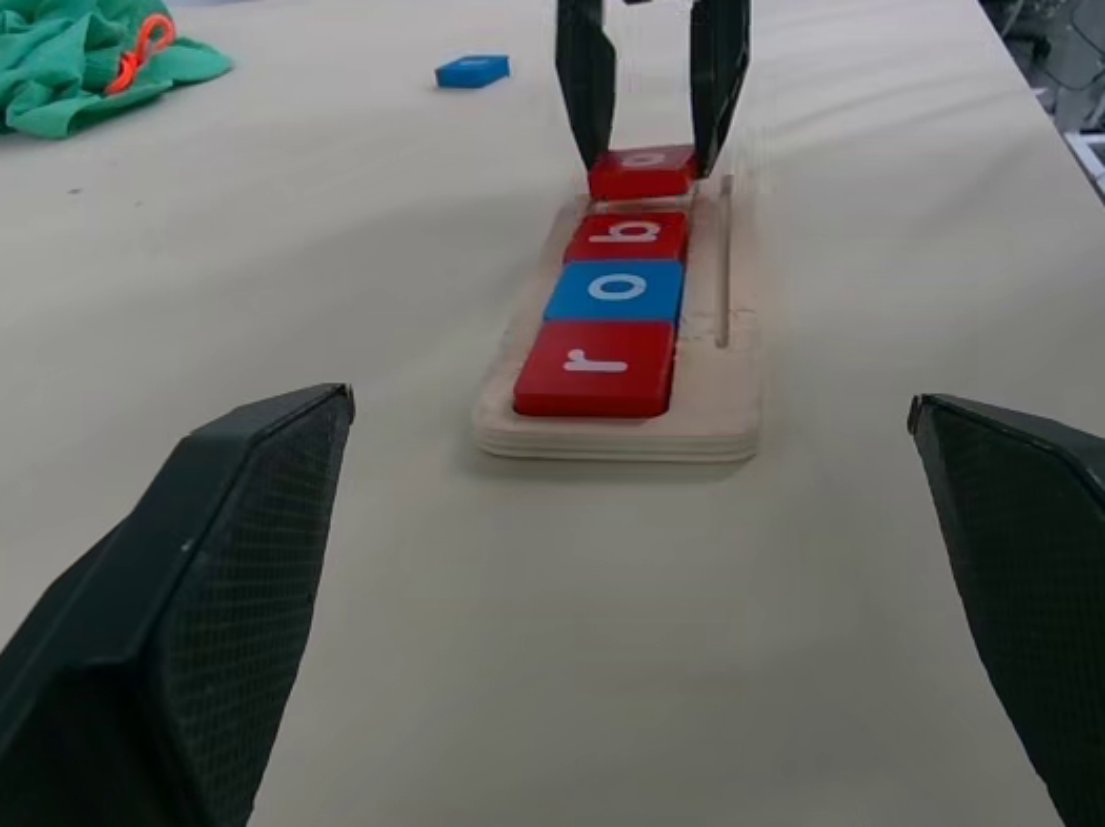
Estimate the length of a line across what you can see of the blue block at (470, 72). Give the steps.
Physical span ≈ 3.6 cm
Endpoints: (436, 72), (508, 72)
Apparent span = 508 - 436 = 72 px
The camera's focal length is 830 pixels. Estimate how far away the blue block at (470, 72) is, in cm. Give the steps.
Depth = focal length × physical span / apparent span = 830 × 3.6 / 72 = 41.5 cm
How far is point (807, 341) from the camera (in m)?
0.198
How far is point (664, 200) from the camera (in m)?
0.253
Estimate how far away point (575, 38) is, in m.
0.254
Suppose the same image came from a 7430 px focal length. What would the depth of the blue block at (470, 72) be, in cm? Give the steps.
Depth = focal length × physical span / apparent span = 7430 × 3.6 / 72 = 371.5 cm
